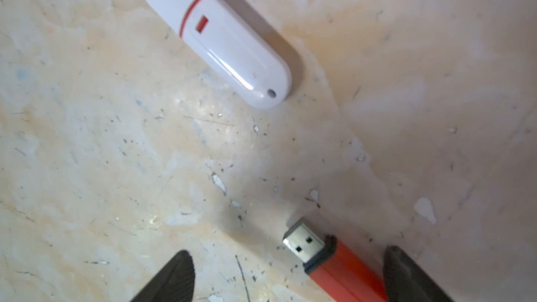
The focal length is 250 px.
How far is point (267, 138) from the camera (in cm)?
9.5
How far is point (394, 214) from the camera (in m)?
0.092
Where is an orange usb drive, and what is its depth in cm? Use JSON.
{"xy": [335, 269], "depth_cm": 9.4}
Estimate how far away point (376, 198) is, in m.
0.092
